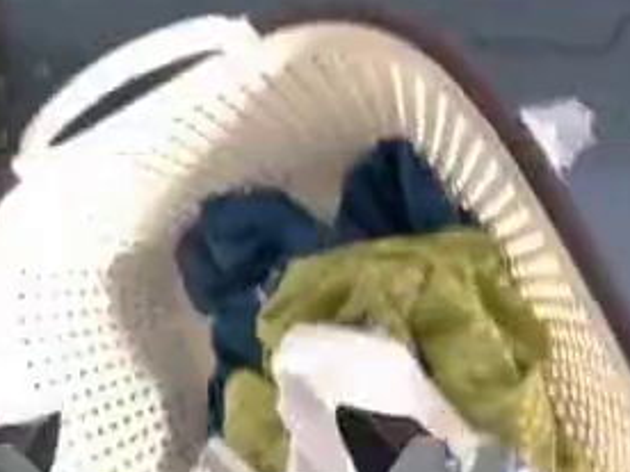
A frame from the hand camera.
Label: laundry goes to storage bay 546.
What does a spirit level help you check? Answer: Whether a surface is level
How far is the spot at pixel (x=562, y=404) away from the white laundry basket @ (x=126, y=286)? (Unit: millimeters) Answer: 232 mm.
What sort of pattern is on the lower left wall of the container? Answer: Rows of small holes
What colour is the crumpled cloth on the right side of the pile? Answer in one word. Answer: Green
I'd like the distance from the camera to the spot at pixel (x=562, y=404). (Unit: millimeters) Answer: 376 mm.
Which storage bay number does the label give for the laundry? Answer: The label says storage bay 546.
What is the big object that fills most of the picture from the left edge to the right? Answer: It is a plastic laundry basket.
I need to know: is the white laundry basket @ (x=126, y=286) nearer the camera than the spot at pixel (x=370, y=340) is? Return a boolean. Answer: False
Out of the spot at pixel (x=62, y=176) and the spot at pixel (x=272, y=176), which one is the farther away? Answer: The spot at pixel (x=272, y=176).
